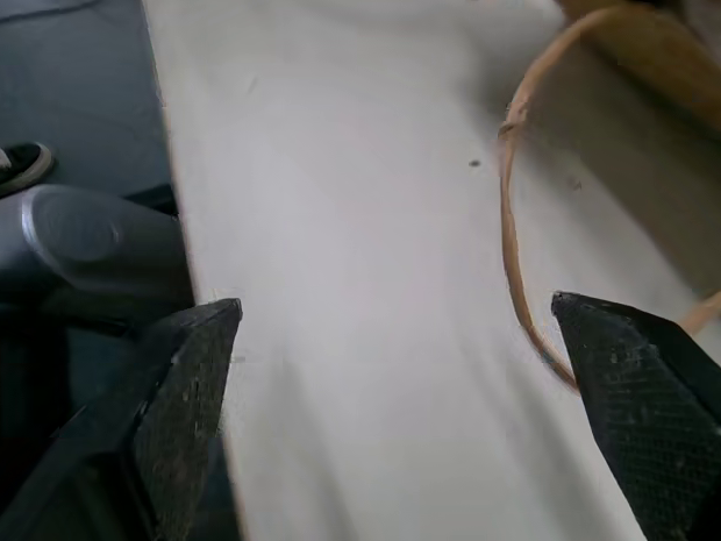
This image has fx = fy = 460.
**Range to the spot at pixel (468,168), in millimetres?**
Somewhere near 188 millimetres.

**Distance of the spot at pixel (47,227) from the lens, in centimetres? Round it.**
31 centimetres.

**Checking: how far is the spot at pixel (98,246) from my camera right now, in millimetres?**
That's 336 millimetres.

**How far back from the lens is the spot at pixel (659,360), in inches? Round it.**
Its depth is about 3 inches.

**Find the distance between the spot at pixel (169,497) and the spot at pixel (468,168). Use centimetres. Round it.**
It comes to 16 centimetres.

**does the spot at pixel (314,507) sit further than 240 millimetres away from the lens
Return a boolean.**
False

